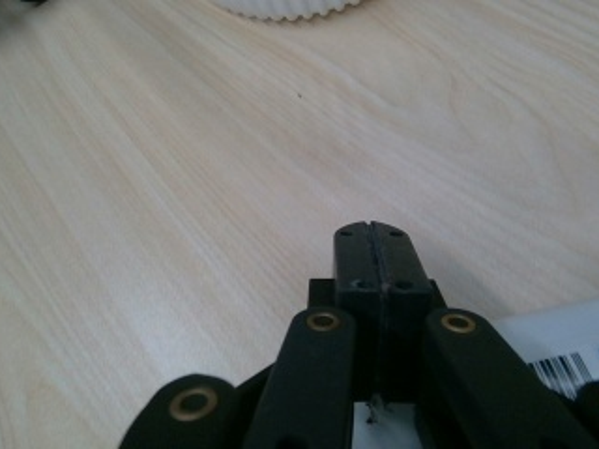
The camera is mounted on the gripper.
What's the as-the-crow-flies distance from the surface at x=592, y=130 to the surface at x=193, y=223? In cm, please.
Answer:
Approximately 14.2 cm.
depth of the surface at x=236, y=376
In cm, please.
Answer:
Approximately 12.7 cm.
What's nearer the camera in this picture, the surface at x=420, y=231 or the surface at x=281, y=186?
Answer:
The surface at x=420, y=231.
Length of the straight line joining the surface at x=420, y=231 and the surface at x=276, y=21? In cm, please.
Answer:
Approximately 12.1 cm.
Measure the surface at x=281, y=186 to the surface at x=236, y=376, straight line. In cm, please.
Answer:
Approximately 6.7 cm.
